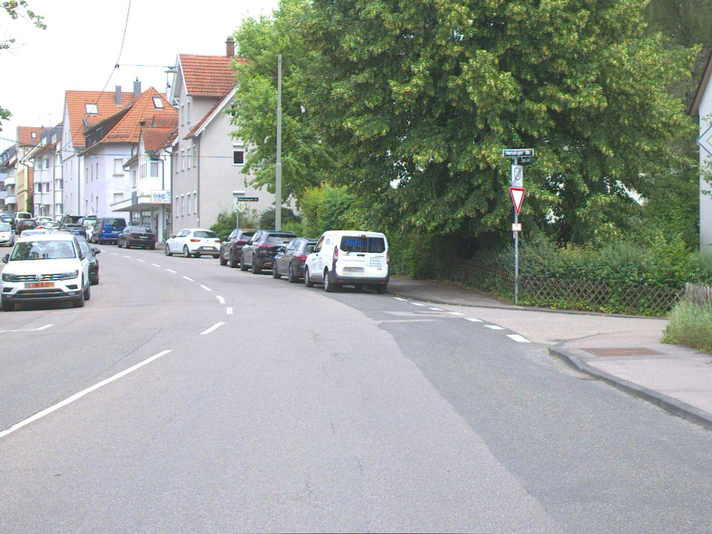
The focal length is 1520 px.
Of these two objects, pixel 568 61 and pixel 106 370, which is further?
pixel 568 61

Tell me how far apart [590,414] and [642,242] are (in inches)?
1183

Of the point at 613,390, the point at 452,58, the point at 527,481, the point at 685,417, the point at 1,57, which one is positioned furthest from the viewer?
the point at 452,58

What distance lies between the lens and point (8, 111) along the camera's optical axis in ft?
116

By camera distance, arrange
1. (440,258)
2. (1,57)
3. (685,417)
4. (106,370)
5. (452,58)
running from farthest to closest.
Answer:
(440,258)
(452,58)
(1,57)
(106,370)
(685,417)

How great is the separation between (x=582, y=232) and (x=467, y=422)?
107 feet

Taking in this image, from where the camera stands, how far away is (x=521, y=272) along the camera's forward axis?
42354 mm

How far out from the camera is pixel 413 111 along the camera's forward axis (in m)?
43.5

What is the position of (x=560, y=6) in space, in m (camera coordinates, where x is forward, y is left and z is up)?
(41.21, -5.53, 6.99)

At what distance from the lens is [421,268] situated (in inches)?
2030

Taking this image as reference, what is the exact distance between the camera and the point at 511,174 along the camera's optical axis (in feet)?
141

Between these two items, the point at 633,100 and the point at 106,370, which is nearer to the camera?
the point at 106,370

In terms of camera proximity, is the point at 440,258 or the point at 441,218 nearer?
the point at 441,218

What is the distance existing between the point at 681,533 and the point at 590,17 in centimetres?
3564

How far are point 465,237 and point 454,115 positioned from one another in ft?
20.2

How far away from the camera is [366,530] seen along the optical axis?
26.1ft

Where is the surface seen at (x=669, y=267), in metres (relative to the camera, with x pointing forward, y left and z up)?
(39.81, -8.20, 0.00)

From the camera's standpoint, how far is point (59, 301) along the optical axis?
34111 mm

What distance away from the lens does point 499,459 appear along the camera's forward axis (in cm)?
1074

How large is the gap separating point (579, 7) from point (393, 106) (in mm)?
5955

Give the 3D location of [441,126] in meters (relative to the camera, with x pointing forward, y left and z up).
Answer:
(45.41, -2.56, 4.15)

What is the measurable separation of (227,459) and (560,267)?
3081 cm

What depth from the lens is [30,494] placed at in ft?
30.4
